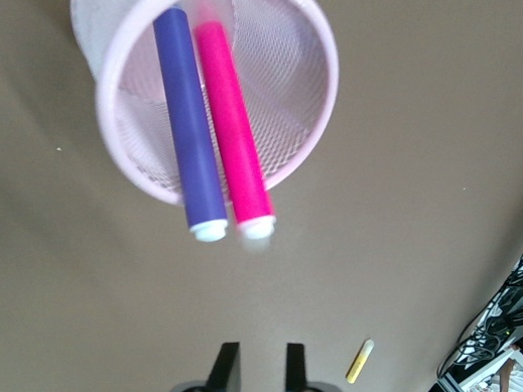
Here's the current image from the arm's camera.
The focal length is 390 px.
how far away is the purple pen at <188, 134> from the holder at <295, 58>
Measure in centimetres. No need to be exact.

approx. 6 cm

